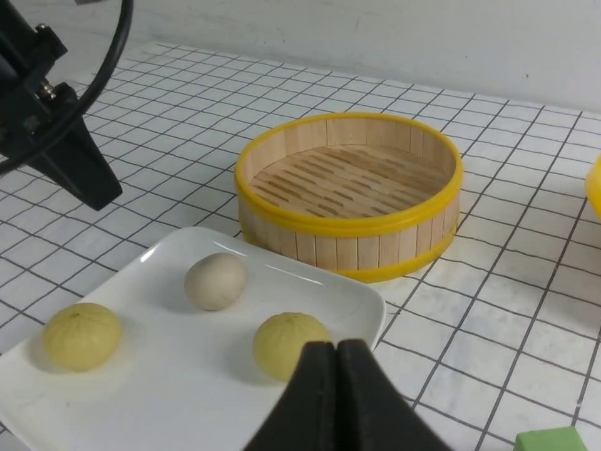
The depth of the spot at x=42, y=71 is 32.7cm.
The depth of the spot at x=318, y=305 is 47.4cm.
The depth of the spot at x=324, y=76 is 94.1cm.
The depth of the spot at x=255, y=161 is 60.0cm.
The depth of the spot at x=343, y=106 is 83.3cm.
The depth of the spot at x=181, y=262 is 53.6cm.
